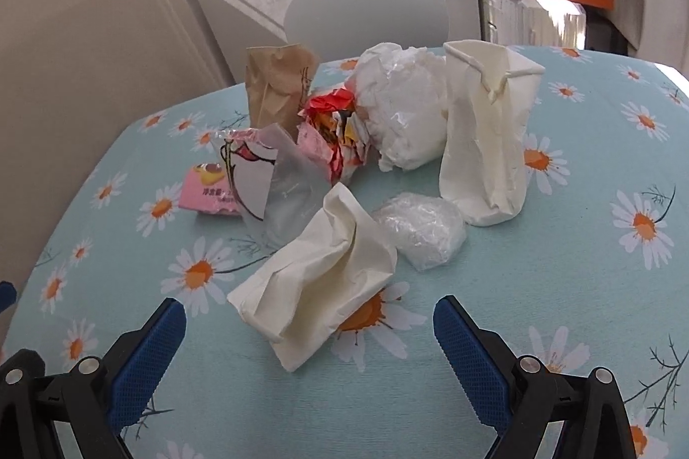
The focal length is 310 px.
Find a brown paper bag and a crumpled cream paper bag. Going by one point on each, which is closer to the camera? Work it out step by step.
Brown paper bag: at (275, 85), depth ≈ 18.9 cm
Crumpled cream paper bag: at (318, 281), depth ≈ 12.7 cm
Comparison: 12.7 < 18.9
Answer: crumpled cream paper bag
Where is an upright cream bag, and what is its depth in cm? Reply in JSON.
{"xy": [488, 140], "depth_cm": 13.3}
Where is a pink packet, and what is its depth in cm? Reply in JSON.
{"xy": [207, 193], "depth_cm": 21.2}
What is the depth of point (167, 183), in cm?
28.4
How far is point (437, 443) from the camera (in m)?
0.10
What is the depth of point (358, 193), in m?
0.20
